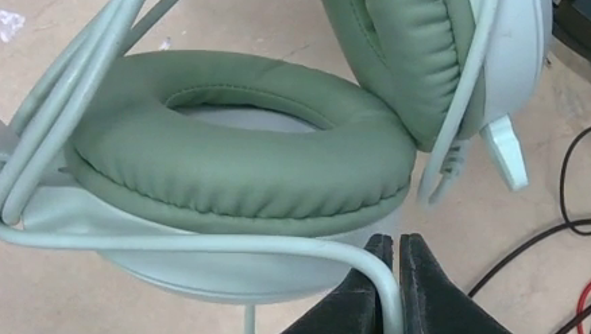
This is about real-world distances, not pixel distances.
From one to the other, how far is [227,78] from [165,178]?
0.06m

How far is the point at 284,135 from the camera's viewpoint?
150 mm

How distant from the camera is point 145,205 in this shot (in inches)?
5.75

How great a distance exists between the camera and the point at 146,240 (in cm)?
14.2

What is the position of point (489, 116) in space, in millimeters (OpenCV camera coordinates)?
(54, -14, 158)

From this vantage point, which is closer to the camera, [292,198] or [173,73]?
[292,198]

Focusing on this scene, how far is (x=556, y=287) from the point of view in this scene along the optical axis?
1.150 feet

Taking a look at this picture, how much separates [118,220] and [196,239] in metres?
0.03

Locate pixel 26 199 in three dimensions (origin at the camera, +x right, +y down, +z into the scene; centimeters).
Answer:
(-6.3, 0.8, 15.3)

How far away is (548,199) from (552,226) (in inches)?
0.69

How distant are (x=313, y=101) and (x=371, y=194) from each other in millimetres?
53

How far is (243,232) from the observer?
0.14 metres

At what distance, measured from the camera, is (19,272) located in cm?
37.1

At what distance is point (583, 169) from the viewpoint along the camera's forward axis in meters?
0.34

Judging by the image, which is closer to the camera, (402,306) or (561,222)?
(402,306)

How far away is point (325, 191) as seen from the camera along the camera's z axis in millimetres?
144

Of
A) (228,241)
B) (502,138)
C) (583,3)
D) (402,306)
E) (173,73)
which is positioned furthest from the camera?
(583,3)

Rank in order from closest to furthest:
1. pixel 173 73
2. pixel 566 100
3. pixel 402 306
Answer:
pixel 402 306
pixel 173 73
pixel 566 100

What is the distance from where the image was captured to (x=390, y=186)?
0.15 meters

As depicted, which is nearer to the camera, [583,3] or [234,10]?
[583,3]

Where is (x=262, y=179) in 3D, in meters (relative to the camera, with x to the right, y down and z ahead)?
(-0.007, 0.003, 0.141)

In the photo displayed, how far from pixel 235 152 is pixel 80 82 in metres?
0.04

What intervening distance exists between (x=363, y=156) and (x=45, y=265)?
0.909ft
